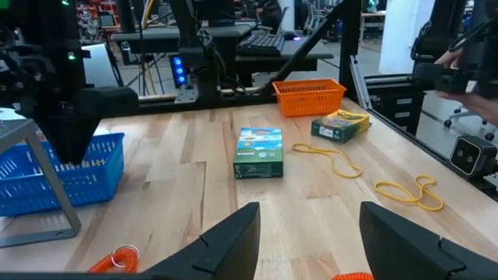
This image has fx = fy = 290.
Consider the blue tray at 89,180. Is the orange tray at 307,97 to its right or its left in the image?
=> right
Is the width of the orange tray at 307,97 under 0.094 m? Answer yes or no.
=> no
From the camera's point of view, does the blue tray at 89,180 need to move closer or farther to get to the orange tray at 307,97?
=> farther
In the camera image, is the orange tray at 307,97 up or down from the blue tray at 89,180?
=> up
